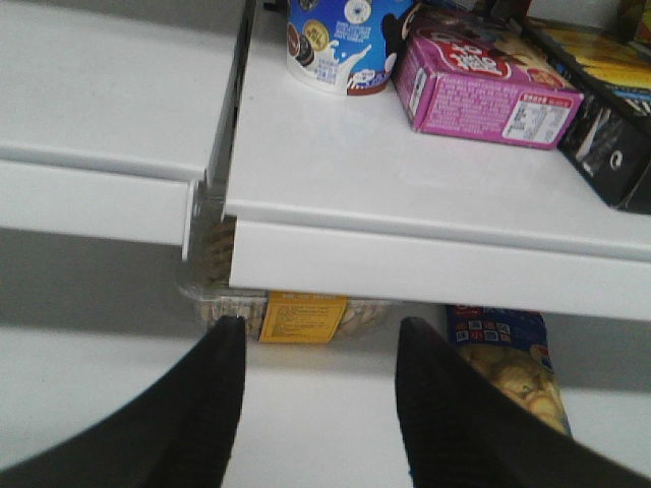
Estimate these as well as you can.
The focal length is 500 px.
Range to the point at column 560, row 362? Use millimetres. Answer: 576 millimetres, roughly.
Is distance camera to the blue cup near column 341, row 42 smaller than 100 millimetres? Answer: No.
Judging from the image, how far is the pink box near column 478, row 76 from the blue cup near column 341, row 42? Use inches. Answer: ~3.1 inches
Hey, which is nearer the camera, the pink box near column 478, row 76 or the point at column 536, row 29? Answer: Looks like the pink box near column 478, row 76.
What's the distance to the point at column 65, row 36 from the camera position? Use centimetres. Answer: The point at column 65, row 36 sits about 29.4 centimetres away.
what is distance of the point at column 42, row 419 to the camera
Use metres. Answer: Roughly 0.417 metres from the viewpoint.
